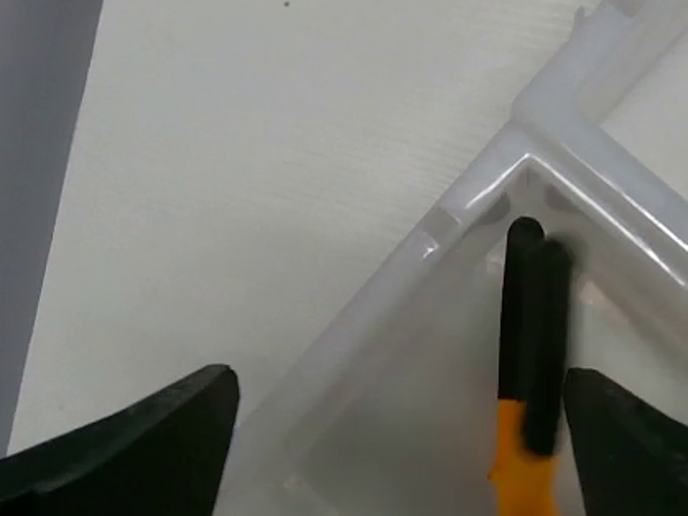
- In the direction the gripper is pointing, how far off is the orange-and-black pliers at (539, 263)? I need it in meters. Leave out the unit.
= 0.036
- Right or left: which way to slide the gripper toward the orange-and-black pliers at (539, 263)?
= right
